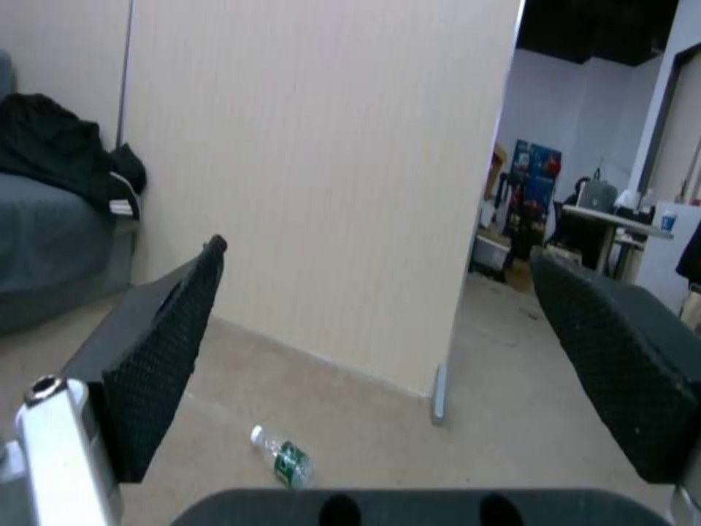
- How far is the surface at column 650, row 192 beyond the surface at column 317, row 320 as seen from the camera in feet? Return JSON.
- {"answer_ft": 11.0}
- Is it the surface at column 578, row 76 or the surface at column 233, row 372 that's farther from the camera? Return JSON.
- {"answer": "surface at column 578, row 76"}
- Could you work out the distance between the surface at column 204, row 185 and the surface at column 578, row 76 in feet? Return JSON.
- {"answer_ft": 24.1}
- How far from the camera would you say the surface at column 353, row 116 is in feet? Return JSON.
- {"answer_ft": 3.9}
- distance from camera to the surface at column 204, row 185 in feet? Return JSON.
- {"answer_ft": 4.3}
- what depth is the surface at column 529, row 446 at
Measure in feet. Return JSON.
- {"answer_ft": 3.9}
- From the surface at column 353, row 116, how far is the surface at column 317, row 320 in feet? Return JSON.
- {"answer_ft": 1.8}
